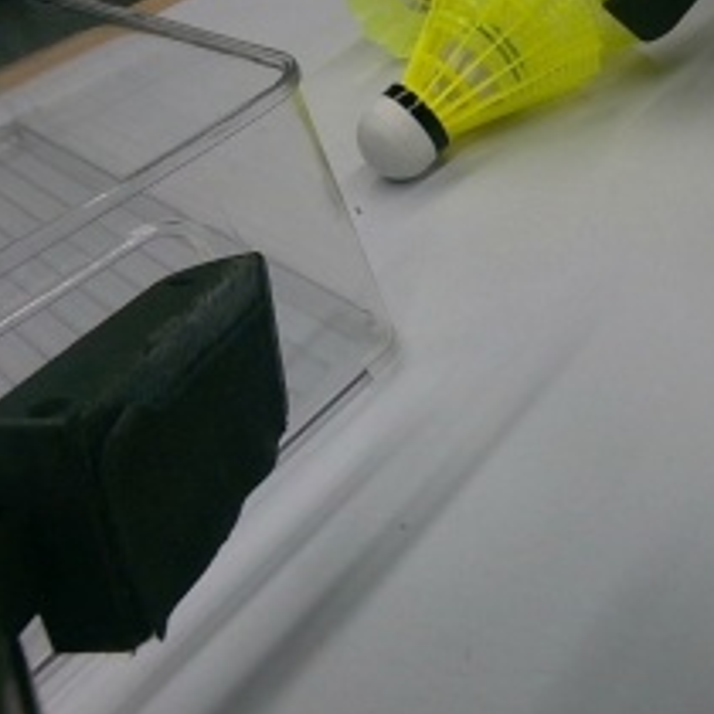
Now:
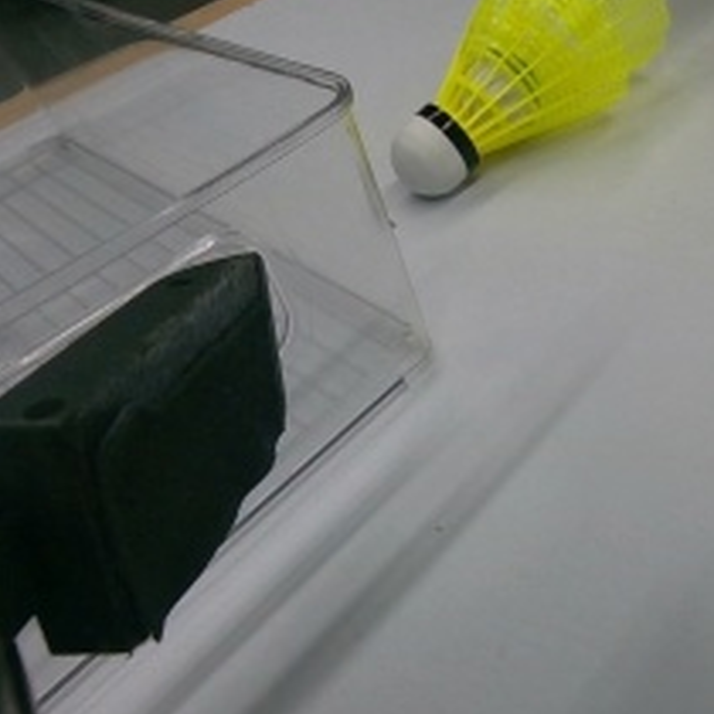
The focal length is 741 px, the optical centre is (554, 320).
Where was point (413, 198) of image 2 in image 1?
[381, 182]
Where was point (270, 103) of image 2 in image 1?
[217, 84]
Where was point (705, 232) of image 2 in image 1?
[680, 213]
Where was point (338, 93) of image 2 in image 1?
[284, 72]
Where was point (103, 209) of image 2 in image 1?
[60, 198]
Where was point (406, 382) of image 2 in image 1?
[370, 374]
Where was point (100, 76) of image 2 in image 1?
[48, 59]
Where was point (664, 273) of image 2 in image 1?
[638, 255]
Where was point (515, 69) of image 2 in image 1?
[482, 46]
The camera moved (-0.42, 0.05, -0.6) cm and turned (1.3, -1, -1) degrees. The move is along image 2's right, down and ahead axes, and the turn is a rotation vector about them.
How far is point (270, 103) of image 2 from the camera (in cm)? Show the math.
Same point in image 1: (217, 84)
Lens distortion: small
Without the rotation = (217, 84) rotated by (-1.3, 1, 1) degrees = (239, 98)
Parallax in x = 239 − 270 = -31 px
Pixels from centre = 239 − 554 = -315 px
Depth = (focal length × move right − pixels from centre × move ahead) / parallax = (741 × (-0.42) − (-315) × (-0.6)) / (-31) = (-311.22 − 189) / (-31) = -500.22 / (-31) = 16.1 cm
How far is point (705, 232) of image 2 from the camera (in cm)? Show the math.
Same point in image 1: (680, 213)
Lens distortion: small
Without the rotation = (680, 213) rotated by (-1.3, 1, 1) degrees = (695, 232)
Parallax in x = 695 − 705 = -10 px
Pixels from centre = 695 − 554 = 141 px
Depth = (focal length × move right − pixels from centre × move ahead) / parallax = (741 × (-0.42) − 141 × (-0.6)) / (-10) = (-311.22 − (-84.6)) / (-10) = -226.62 / (-10) = 22.7 cm
